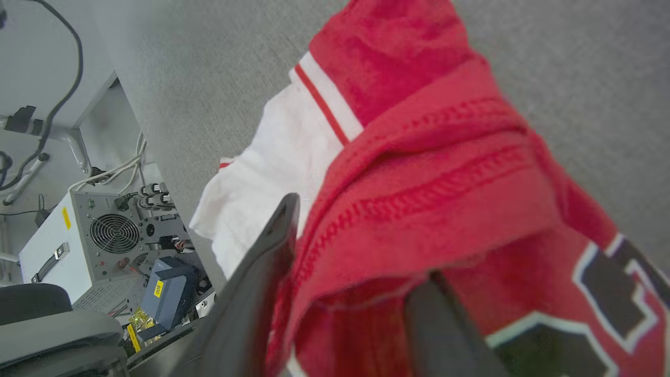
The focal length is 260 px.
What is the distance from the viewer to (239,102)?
0.177 meters

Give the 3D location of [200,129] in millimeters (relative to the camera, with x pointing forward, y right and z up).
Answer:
(191, -100, 42)

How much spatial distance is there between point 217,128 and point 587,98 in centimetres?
20.8

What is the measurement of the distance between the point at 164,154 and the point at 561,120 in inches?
10.18

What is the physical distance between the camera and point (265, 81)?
0.169m

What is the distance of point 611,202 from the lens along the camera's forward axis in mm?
97

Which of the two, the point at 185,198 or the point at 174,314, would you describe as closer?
the point at 185,198

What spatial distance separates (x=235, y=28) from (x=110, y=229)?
27.71 inches

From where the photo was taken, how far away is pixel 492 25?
0.121 m

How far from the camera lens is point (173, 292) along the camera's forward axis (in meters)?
0.439

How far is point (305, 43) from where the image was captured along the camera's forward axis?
159 mm

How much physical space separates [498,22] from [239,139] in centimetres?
16.1

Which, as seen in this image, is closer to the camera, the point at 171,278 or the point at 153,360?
the point at 153,360

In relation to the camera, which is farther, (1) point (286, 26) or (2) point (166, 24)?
(2) point (166, 24)

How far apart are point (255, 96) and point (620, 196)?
194 millimetres

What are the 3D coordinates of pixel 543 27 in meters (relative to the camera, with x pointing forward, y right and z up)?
(0.113, 0.097, 0.072)

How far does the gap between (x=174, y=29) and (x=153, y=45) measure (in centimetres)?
2.9

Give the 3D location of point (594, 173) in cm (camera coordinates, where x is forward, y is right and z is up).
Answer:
(10.0, 10.6, 0.4)

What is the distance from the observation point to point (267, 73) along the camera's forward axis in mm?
169

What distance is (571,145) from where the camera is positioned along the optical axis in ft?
0.341

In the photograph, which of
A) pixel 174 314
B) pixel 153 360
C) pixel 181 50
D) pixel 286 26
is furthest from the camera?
pixel 174 314

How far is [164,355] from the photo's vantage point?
0.968 ft

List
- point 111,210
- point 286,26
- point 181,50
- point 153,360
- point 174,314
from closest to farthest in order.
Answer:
point 286,26, point 181,50, point 153,360, point 174,314, point 111,210
